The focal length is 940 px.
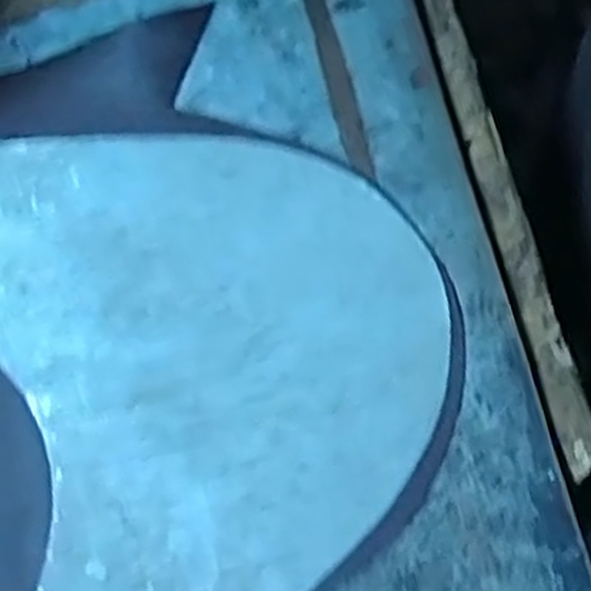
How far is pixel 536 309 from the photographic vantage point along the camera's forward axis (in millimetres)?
448

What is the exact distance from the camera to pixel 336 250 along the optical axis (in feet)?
1.50

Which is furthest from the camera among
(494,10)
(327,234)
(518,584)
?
(494,10)

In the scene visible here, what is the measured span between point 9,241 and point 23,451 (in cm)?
10.3

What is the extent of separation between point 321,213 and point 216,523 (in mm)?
156

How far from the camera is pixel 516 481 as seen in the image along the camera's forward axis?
0.42 meters

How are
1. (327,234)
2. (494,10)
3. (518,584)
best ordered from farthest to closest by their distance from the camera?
1. (494,10)
2. (327,234)
3. (518,584)

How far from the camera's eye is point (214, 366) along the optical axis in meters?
0.45

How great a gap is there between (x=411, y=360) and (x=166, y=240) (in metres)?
0.13

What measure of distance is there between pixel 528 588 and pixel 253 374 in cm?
16.4

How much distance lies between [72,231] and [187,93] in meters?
0.09

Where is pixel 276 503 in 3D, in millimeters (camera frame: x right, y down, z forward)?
(-9, 98, 438)

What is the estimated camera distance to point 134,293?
467 mm

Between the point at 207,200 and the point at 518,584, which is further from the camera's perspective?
the point at 207,200

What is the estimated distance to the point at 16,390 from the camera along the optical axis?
0.47 m

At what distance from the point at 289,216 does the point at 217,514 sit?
0.15 metres

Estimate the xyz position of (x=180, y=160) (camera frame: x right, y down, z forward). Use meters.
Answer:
(-0.055, -0.064, 0.478)

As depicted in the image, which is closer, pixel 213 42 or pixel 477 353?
pixel 477 353

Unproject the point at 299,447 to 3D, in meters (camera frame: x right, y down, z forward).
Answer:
(0.002, 0.072, 0.442)

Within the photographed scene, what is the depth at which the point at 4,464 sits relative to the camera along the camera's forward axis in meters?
0.47

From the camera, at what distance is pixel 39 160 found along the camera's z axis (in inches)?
19.23

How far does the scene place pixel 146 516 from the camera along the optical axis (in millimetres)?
443

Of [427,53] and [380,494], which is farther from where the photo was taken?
[427,53]
